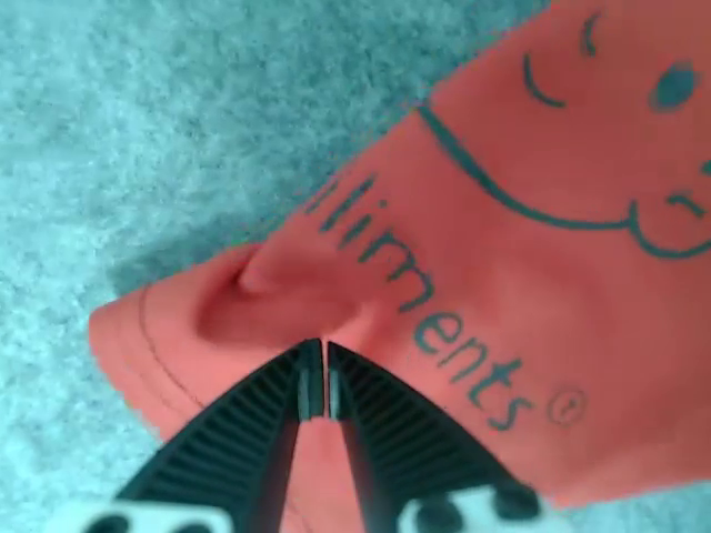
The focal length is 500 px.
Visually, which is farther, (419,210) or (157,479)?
(419,210)

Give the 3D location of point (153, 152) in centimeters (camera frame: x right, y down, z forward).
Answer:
(-5.2, -3.0, 13.1)

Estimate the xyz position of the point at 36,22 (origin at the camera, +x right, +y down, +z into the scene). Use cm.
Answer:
(-7.6, -5.8, 11.9)

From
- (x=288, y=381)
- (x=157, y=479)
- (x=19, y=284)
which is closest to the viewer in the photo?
(x=157, y=479)

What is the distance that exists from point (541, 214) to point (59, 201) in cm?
12.6

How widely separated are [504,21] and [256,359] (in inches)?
4.13

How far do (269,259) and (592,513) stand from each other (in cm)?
14.1

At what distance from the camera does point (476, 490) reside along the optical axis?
80mm

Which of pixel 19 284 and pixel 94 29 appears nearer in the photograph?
pixel 94 29

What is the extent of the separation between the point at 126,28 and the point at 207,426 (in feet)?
0.31

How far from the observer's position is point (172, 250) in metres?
0.14

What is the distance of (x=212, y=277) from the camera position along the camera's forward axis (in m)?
0.13

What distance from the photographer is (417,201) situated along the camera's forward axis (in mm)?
126

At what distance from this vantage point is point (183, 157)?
13.1 cm

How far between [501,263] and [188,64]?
93 mm

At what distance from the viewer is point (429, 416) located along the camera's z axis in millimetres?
99

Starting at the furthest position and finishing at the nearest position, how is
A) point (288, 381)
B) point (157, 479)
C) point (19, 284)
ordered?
point (19, 284)
point (288, 381)
point (157, 479)

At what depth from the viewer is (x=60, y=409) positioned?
6.16 inches

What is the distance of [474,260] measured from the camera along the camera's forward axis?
0.13 m

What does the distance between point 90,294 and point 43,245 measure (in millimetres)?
18

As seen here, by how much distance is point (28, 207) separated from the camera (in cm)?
13.5

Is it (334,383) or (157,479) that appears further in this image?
(334,383)

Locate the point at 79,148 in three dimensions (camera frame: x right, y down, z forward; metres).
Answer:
(-0.070, -0.030, 0.129)
